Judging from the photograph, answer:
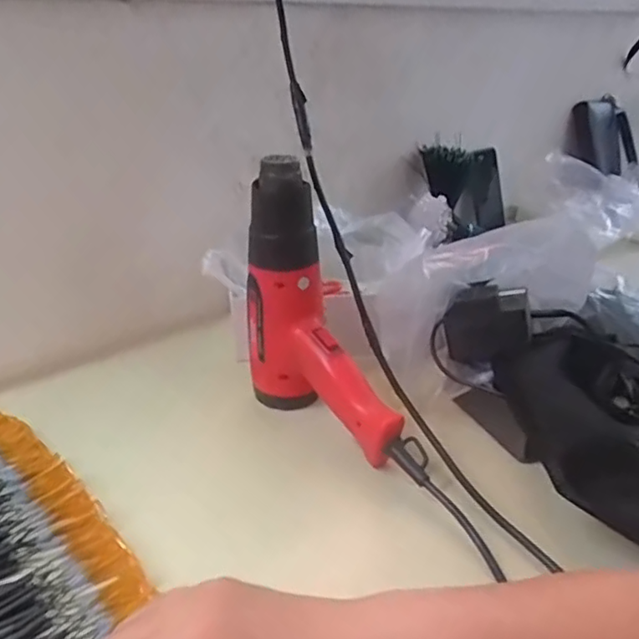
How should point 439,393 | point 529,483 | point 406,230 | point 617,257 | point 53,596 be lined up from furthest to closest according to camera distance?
point 617,257 > point 406,230 > point 439,393 > point 529,483 > point 53,596

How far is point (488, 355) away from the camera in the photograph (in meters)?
0.587

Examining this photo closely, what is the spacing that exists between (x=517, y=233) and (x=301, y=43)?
397mm

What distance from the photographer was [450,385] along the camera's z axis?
1.997ft

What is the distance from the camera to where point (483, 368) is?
593mm

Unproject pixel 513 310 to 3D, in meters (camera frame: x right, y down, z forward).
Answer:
(0.177, -0.008, 0.563)

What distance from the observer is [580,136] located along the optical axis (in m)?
1.452

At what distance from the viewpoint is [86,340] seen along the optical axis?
0.730 meters

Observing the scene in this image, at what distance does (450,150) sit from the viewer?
97.8cm

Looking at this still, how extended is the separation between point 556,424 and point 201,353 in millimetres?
404

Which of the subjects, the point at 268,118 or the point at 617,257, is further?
the point at 617,257

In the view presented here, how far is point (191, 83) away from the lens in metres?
0.689

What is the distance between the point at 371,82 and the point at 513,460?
0.578 metres

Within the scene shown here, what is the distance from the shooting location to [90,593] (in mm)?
404

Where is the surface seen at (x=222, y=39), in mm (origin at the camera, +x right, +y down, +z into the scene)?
(-109, -312, 687)

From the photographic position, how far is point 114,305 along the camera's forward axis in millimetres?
734

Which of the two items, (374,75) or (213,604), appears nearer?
(213,604)

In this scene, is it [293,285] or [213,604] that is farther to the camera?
[293,285]

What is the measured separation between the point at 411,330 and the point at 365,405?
0.461 ft

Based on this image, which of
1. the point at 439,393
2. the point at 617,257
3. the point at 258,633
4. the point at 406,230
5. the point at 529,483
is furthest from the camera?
the point at 617,257

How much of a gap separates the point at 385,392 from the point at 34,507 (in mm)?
319

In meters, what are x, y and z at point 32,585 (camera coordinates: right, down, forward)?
(-0.195, 0.180, 0.417)

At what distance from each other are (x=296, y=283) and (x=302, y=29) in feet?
1.298
